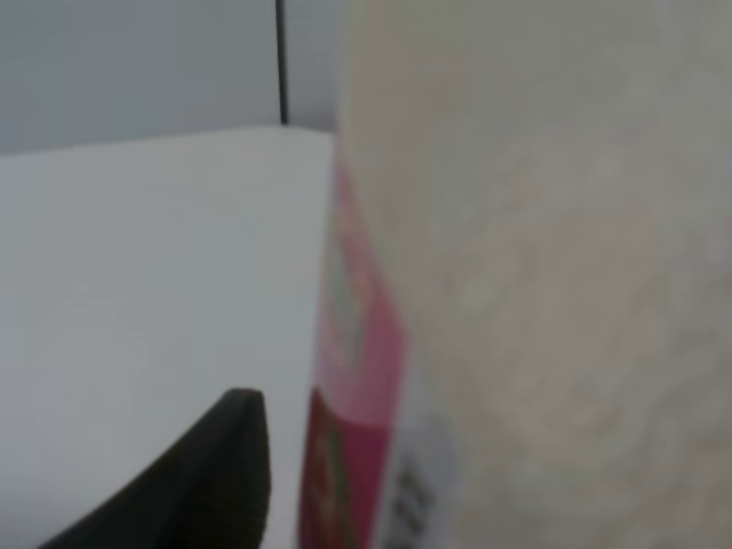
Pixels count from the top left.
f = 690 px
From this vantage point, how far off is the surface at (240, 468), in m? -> 0.106 m
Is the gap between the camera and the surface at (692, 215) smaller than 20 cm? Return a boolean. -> true
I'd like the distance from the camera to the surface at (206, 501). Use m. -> 0.091 m
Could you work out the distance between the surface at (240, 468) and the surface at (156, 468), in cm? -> 1.6 cm
